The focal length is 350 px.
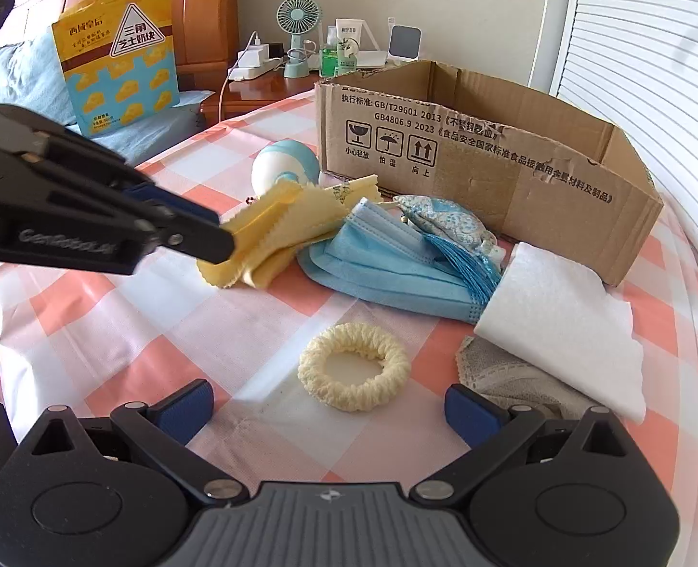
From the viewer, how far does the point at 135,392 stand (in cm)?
14.1

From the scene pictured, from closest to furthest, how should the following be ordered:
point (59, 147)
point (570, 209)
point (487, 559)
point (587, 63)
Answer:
point (487, 559) < point (59, 147) < point (570, 209) < point (587, 63)

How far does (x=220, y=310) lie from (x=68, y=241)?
0.342 ft

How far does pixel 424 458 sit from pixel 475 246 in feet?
0.386

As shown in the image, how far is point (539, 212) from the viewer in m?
0.206

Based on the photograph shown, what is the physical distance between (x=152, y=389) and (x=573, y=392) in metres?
0.190

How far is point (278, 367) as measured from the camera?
15.8 cm

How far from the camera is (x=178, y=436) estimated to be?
0.093 m

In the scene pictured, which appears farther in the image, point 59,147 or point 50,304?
point 50,304

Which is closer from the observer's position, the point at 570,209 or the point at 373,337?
the point at 373,337

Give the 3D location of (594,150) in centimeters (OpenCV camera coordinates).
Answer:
(30.1, -16.5, 34.1)

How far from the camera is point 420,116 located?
211 millimetres

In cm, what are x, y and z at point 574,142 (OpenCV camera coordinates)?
(27.7, -17.4, 35.1)

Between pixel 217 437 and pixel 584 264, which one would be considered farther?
pixel 584 264

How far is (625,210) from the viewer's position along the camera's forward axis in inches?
6.63

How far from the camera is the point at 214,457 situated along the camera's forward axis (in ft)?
0.406

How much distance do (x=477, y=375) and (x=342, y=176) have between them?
0.189 metres

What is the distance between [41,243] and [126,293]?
0.402 feet

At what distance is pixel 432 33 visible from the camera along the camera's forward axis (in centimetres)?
78.4

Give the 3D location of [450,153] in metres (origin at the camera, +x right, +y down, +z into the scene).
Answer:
(0.067, -0.085, 0.217)

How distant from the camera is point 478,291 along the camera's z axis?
175mm

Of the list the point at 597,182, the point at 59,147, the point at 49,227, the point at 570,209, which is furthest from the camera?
the point at 570,209

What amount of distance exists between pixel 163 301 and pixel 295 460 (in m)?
0.117
